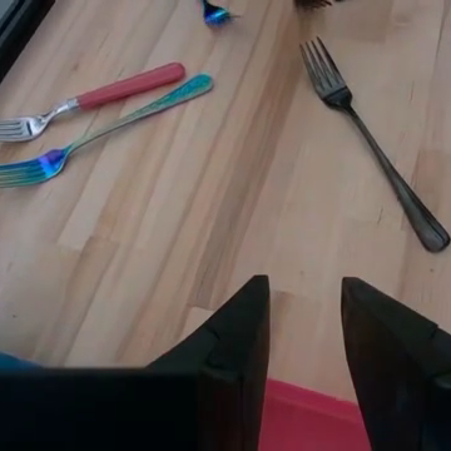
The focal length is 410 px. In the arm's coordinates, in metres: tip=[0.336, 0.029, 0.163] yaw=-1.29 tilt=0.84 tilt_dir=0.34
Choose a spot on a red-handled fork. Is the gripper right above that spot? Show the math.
Red-handled fork: pixel (75, 107)
Spot straight below the gripper: (313, 382)
Error right in the image ≈ -0.198 m
Error up in the image ≈ 0.225 m
Image right, in the arm's axes = (cos(yaw), sin(yaw)) = (cos(-1.29), sin(-1.29)) = (0.277, -0.961)
Image up, in the arm's axes = (-sin(yaw), cos(yaw)) = (0.961, 0.277)
Move = error right × image right + error up × image up = -0.198 × (0.277, -0.961) + 0.225 × (0.961, 0.277) = (0.161, 0.253) m
Goal = tip + move = (0.336, 0.029) + (0.161, 0.253) = (0.497, 0.282) m
Length of the move = √(0.161² + 0.253²) = 0.300 m
Lined up (within 0.02 m)? 0.300 ≥ 0.02, so no
